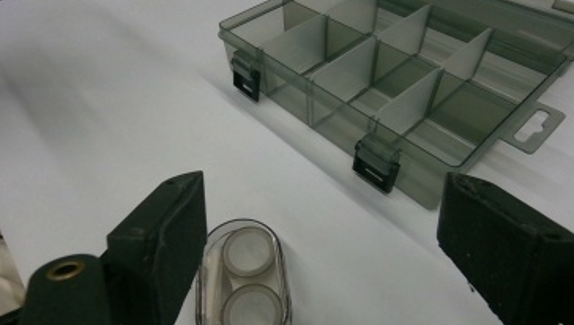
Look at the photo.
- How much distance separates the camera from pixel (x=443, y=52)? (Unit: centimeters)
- ~27.5 centimeters
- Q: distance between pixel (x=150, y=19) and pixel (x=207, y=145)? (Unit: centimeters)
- ~19.6 centimeters
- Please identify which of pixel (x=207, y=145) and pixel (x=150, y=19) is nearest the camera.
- pixel (x=207, y=145)
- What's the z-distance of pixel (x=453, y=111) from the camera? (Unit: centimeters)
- ~21.8 centimeters
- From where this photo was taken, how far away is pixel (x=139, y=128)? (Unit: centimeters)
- ~24.7 centimeters
